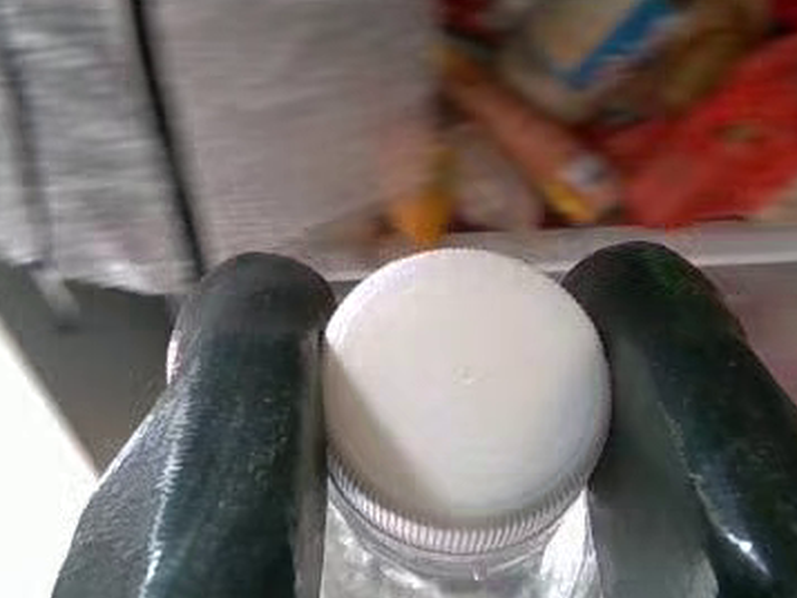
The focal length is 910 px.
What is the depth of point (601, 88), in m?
0.500
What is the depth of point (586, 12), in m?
0.471
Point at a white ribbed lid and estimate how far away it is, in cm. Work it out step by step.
Pixel: (465, 371)
Edges: (466, 251), (466, 554)
Span in the image = 554 - 251 = 303 px
True span ≈ 2.8 cm
Distance from the camera = focal length · true span / span in the image = 910 · 2.8 / 303 = 8.4 cm
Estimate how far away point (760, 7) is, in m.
0.469
